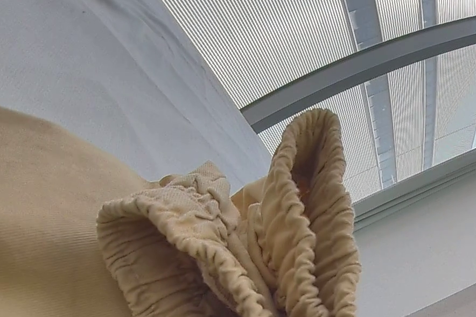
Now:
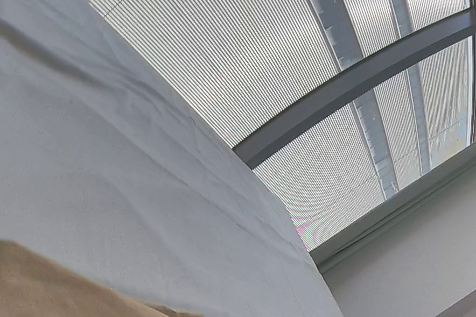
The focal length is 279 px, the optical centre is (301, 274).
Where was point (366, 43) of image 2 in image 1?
[388, 31]
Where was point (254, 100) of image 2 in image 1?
[267, 66]
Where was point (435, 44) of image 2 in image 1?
[458, 40]
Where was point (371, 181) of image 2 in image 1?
[371, 172]
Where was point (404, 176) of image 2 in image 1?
[404, 171]
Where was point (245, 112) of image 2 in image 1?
[255, 77]
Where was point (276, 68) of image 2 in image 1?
[295, 36]
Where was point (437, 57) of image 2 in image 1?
[458, 55]
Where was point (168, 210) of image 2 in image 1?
[167, 139]
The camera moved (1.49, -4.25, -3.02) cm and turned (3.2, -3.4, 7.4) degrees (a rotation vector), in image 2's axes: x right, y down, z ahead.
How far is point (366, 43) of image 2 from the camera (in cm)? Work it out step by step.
Match in image 1: (388, 31)
Lens distortion: too large to triangulate
Estimated depth ≈ 112.2 cm
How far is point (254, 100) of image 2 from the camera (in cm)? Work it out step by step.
Match in image 1: (267, 66)
Lens distortion: too large to triangulate
Estimated depth ≈ 116.0 cm
